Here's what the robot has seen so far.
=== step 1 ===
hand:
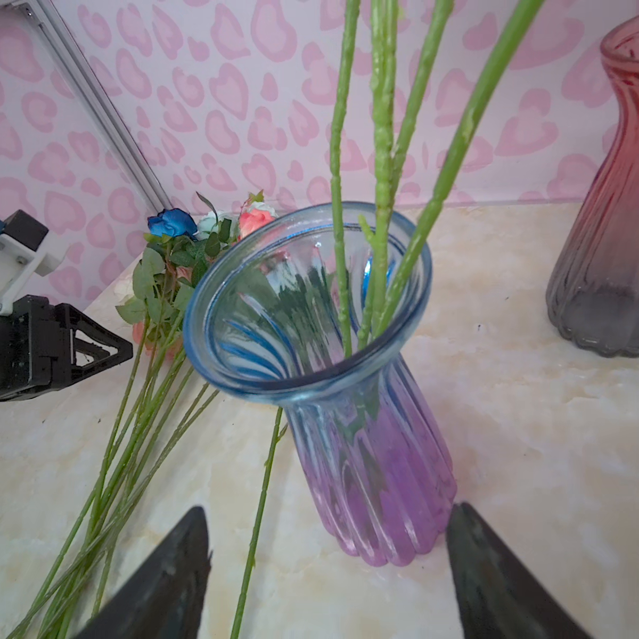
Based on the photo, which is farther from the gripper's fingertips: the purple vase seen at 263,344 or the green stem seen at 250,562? green stem
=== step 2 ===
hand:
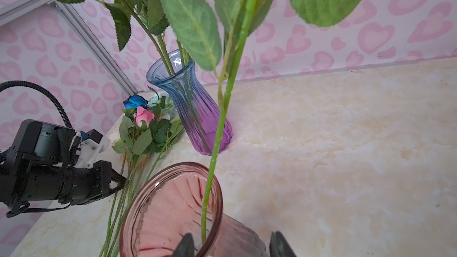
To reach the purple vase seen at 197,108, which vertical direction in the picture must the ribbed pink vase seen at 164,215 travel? up
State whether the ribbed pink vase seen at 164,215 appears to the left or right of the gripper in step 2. left
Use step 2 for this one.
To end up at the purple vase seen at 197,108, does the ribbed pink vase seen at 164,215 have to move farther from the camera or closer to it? farther
